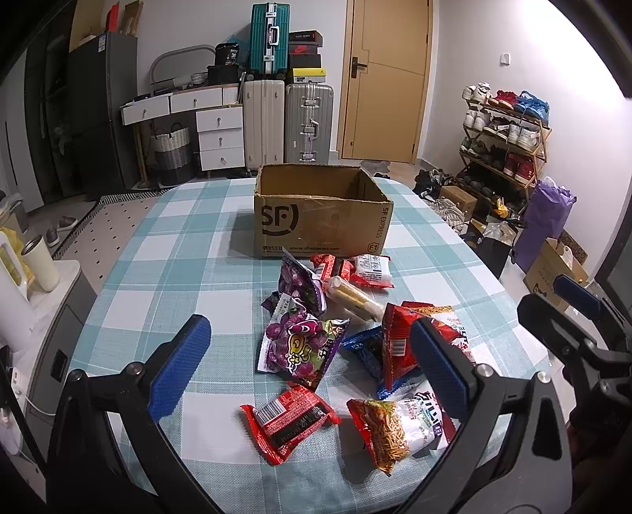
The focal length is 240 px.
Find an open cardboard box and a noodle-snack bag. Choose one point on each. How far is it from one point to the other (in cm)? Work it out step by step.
Open cardboard box: pixel (320, 222), depth: about 40.7 cm
Noodle-snack bag: pixel (399, 427), depth: about 16.2 cm
Offset across the image: about 21.3 cm
Depth offset = 40.7 - 16.2 = 24.5 cm
Distance = sqrt(offset across the image^2 + depth offset^2) = sqrt(21.3^2 + 24.5^2) = 32.5 cm
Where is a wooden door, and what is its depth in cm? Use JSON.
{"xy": [387, 79], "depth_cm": 238.8}
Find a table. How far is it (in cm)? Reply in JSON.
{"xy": [190, 237], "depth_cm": 49.1}
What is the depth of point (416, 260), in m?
0.47
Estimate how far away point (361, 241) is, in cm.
44.1
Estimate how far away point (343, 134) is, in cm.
282.6
